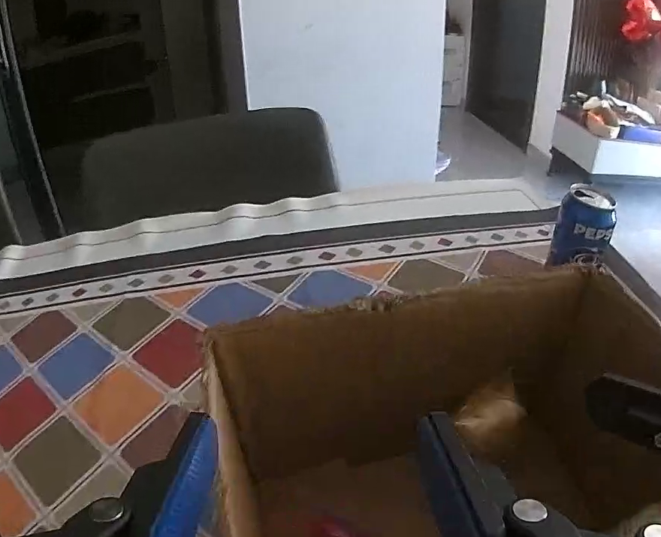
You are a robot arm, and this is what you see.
- Where in the image do you see the open cardboard box, and how far from the camera (in meters)? Answer in JSON.
- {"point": [322, 388], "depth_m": 0.24}
- Is a blue Pepsi can visible? Answer in JSON.
- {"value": true}
- is the spot at pixel [92, 117] more distant from the lens than the spot at pixel [484, 234]
Answer in JSON.
- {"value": true}
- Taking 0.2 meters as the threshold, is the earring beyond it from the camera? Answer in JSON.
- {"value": null}
